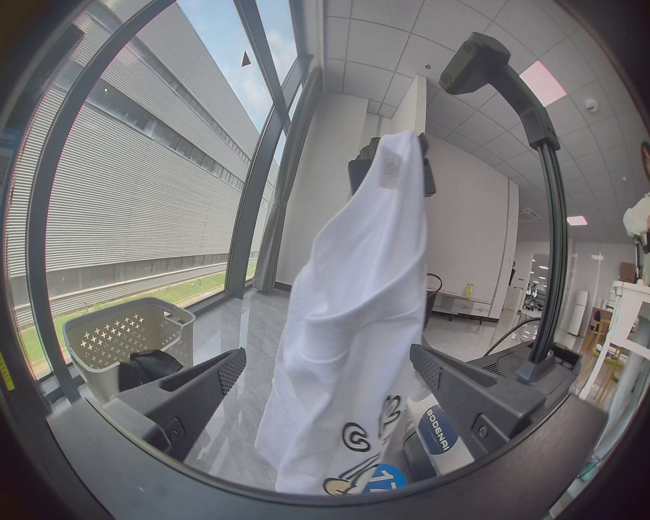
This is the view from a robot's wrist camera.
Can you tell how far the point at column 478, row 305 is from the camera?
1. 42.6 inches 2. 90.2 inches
2.
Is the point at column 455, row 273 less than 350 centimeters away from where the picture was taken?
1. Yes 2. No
1.
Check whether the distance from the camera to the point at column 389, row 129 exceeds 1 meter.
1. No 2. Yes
2.
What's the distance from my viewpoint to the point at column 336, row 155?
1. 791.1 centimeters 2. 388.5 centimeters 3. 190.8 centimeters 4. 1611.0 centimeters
3.
